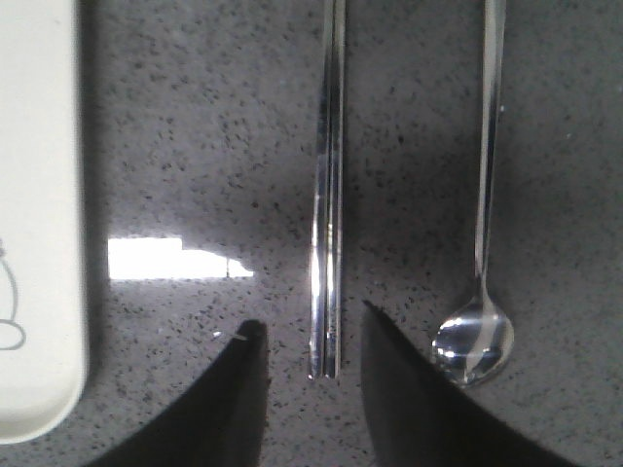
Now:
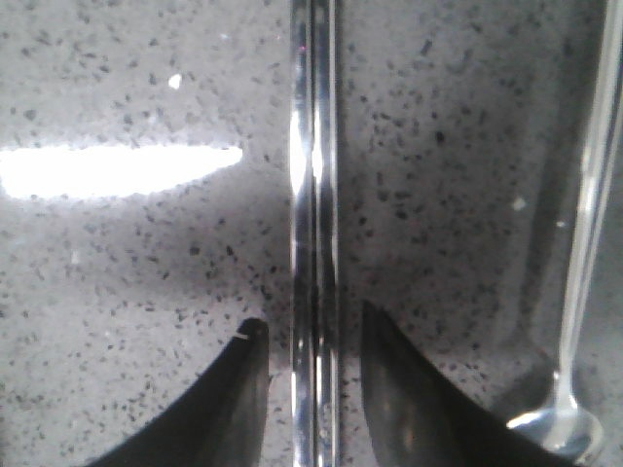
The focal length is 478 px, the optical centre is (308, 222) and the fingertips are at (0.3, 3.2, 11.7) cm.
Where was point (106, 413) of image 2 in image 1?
[183, 322]
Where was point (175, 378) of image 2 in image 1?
[233, 294]
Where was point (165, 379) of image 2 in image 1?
[227, 295]
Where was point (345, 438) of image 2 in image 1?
[344, 344]
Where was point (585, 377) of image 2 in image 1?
[500, 297]
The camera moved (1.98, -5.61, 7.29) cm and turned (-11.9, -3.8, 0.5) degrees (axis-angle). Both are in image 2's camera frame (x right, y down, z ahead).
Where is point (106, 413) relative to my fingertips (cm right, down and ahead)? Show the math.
In image 1: (183, 322)
Lens distortion: small
Corrected for the turn = (183, 322) rotated by (11.9, 3.8, -0.5) degrees = (219, 221)
Parallax in y = 221 - 413 = -192 px
Pixels from centre = 221 - 222 = -1 px
Depth = (focal length * move down - pixels from centre * move ahead) / parallax = (478 * (-5.61) - (-1) * 7.29) / (-192) = (-2681.58 - (-7.29)) / (-192) = -2674.29 / (-192) = 13.9 cm
Right of the camera = (x - centre x) * depth / focal length = (106 - 308) * 13.9 / 478 = -5.9 cm
Down from the camera = (y - centre y) * depth / focal length = (413 - 222) * 13.9 / 478 = 5.6 cm
From the fingertips = (right, down, depth) - fingertips = (-5.9, 5.6, 13.9) - (0.3, 3.2, 11.7) = (-6.2, 2.4, 2.2) cm
Is that point where the fingertips would close? no
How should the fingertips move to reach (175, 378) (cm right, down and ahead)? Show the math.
In image 1: (233, 294)
Lens distortion: small
Corrected for the turn = (233, 294) rotated by (11.9, 3.8, -0.5) degrees = (266, 194)
Parallax in y = 194 - 378 = -184 px
Pixels from centre = 194 - 222 = -28 px
Depth = (focal length * move down - pixels from centre * move ahead) / parallax = (478 * (-5.61) - (-28) * 7.29) / (-184) = (-2681.58 - (-204.12)) / (-184) = -2477.46 / (-184) = 13.5 cm
Right of the camera = (x - centre x) * depth / focal length = (175 - 308) * 13.5 / 478 = -3.8 cm
Down from the camera = (y - centre y) * depth / focal length = (378 - 222) * 13.5 / 478 = 4.4 cm
From the fingertips = (right, down, depth) - fingertips = (-3.8, 4.4, 13.5) - (0.3, 3.2, 11.7) = (-4.1, 1.2, 1.8) cm
Is that point where the fingertips would close? maybe
